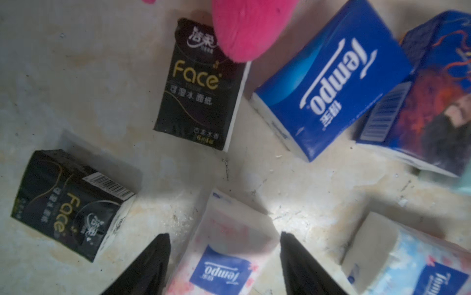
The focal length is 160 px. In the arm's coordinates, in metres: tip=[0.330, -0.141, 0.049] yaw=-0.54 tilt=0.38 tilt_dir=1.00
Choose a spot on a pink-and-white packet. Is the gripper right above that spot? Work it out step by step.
Pink-and-white packet: at (224, 256)
Going straight down, the gripper lands at: (228, 235)
Gap right in the picture ≈ -0.003 m
Gap up in the picture ≈ -0.012 m
Picture right, in the arm's axes = (cos(yaw), sin(yaw)) = (cos(-0.54), sin(-0.54)) = (0.858, -0.514)
Picture up, in the arm's axes = (-sin(yaw), cos(yaw)) = (0.514, 0.858)
Move = gap right × picture right + gap up × picture up = -0.003 × (0.858, -0.514) + (-0.012) × (0.514, 0.858) = (-0.009, -0.009) m
New position = tip + move = (0.330, -0.141) + (-0.009, -0.009) = (0.321, -0.150) m
Distance to move = √((-0.009)² + (-0.009)²) = 0.013 m
Lined up (within 0.02 m)? 0.013 < 0.02, so yes
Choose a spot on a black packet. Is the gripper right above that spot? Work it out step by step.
Black packet: at (202, 89)
Going straight down, the gripper lands at: (228, 235)
Gap right in the picture ≈ -0.015 m
Gap up in the picture ≈ 0.082 m
Picture right, in the arm's axes = (cos(yaw), sin(yaw)) = (cos(-0.54), sin(-0.54)) = (0.858, -0.514)
Picture up, in the arm's axes = (-sin(yaw), cos(yaw)) = (0.514, 0.858)
Move = gap right × picture right + gap up × picture up = -0.015 × (0.858, -0.514) + 0.082 × (0.514, 0.858) = (0.029, 0.078) m
New position = tip + move = (0.330, -0.141) + (0.029, 0.078) = (0.359, -0.063) m
Distance to move = √(0.029² + 0.078²) = 0.083 m
Lined up (within 0.02 m)? 0.083 ≥ 0.02, so no
